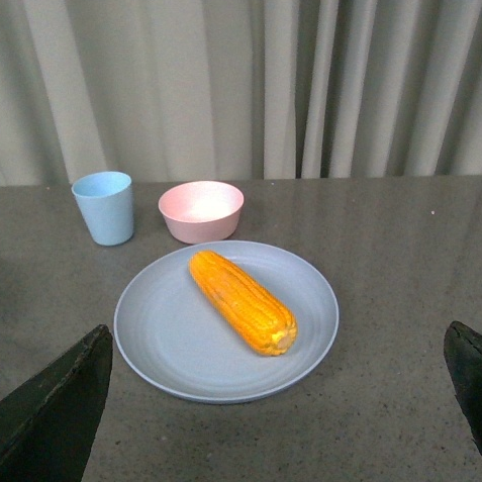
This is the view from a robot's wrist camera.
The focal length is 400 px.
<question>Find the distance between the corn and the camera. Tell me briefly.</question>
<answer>About 38.7 cm from the camera.</answer>
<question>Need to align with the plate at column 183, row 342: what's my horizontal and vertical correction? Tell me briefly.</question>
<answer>About 6.8 cm left and 21.4 cm down.</answer>
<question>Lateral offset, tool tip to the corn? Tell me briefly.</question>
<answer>0.9 cm left to line up with the corn.</answer>
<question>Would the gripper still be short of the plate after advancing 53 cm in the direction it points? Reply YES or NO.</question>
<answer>NO.</answer>
